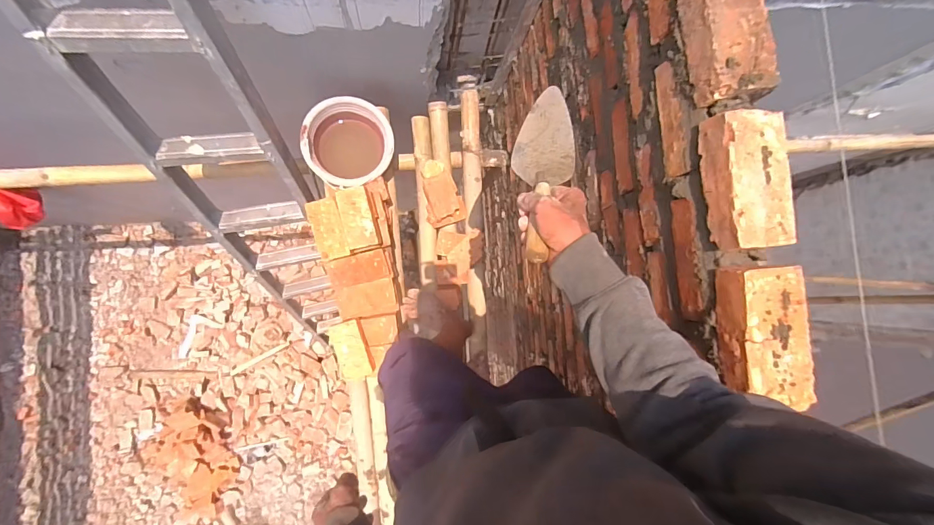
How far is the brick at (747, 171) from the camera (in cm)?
45.3
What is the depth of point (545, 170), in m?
0.557
